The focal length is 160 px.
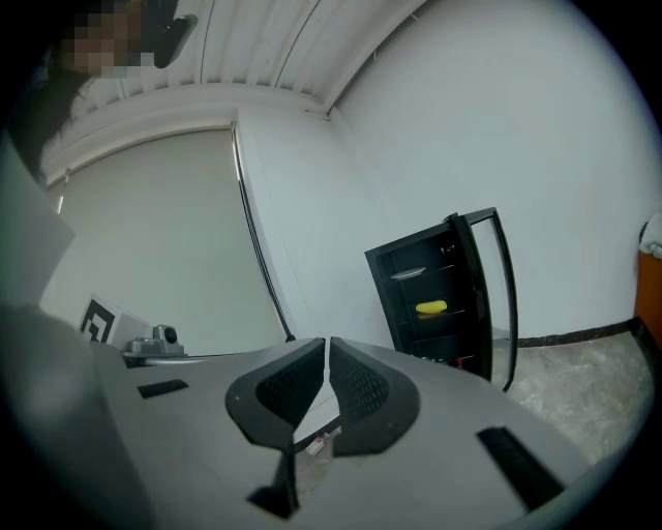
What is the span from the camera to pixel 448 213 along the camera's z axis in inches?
36.68

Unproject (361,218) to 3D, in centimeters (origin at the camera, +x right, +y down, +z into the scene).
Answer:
(25.3, -36.6, 126.9)

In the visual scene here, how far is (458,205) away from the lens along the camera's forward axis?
0.86 metres

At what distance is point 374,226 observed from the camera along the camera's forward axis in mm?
1328

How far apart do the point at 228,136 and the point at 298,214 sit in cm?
115.5

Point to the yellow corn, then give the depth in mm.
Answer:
(430, 307), 658 mm

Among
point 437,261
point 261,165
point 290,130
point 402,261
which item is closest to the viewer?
point 437,261

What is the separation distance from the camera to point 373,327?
1083 millimetres

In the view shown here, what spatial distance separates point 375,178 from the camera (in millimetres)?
1302

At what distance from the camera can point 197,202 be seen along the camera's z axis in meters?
0.87

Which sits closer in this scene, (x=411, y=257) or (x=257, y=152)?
(x=411, y=257)

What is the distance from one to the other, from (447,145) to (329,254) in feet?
3.75

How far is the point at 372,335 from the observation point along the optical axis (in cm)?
106.4

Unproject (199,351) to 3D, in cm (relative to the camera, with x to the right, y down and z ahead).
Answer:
(-80.7, 54.3, 70.8)

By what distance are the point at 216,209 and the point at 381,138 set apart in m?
1.47

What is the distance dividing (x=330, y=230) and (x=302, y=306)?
1.826 ft

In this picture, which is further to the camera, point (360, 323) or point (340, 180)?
point (340, 180)

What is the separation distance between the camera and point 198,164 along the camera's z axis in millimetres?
902
